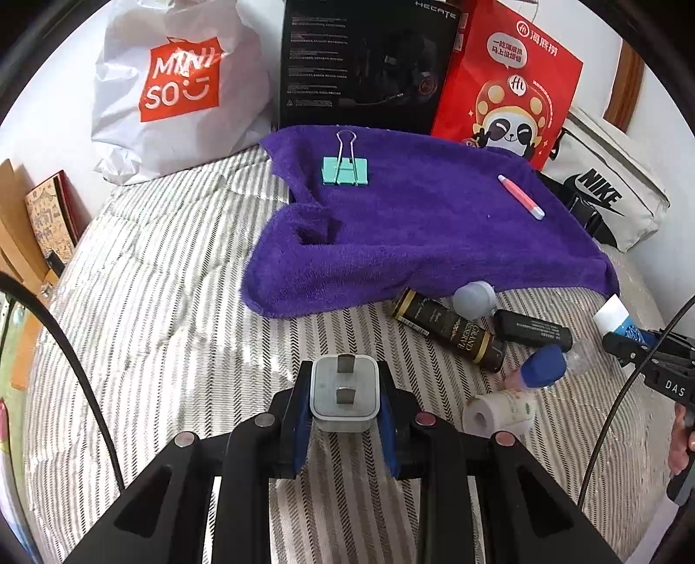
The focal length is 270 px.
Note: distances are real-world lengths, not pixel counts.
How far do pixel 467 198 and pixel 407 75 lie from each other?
6.96 inches

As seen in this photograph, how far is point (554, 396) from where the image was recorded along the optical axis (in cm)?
13.4

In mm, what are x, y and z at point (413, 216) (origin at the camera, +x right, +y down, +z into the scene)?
(60, -72, 215)

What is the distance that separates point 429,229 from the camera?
8.18 inches

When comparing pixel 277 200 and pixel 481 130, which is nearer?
pixel 277 200

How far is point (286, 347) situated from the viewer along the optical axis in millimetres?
142

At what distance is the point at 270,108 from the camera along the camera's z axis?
0.864 ft

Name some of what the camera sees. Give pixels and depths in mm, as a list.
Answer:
- tape roll [500,410]: 103 mm
- pink-and-white pen [520,196]: 270 mm
- dark gold-banded bottle [452,332]: 147 mm
- black tube [532,332]: 151 mm
- green binder clip [345,167]: 225 mm
- white plug adapter [344,393]: 94 mm

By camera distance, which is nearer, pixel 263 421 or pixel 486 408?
pixel 263 421

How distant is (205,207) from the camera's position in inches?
8.23

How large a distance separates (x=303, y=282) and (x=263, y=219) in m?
0.095

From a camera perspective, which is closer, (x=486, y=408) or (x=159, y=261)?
(x=486, y=408)

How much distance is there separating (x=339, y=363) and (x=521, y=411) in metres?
0.096

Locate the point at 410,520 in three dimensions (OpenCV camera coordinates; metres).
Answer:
(0.033, 0.106, 0.093)

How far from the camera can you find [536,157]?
31.5 cm

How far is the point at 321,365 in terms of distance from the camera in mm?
103

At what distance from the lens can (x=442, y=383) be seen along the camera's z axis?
0.454 ft

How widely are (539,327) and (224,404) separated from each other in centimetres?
20.8
